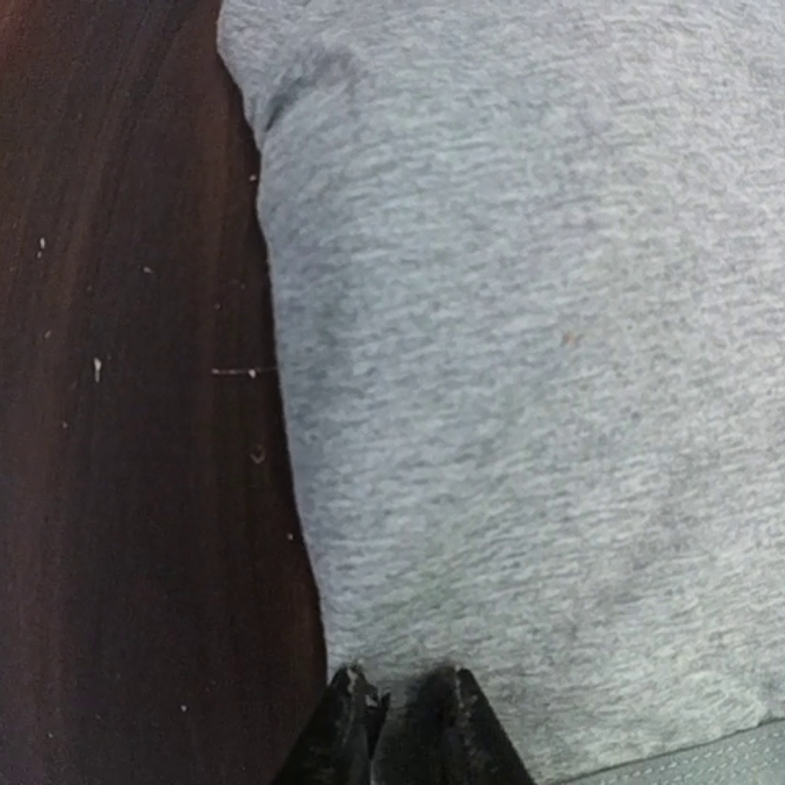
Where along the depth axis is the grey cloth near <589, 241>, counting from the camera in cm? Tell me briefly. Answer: Looks like 8.3 cm.
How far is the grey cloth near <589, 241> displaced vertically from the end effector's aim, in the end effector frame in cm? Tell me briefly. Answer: Target offset 7.7 cm up.
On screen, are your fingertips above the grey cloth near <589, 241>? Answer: No.
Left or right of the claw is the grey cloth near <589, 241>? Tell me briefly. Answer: right
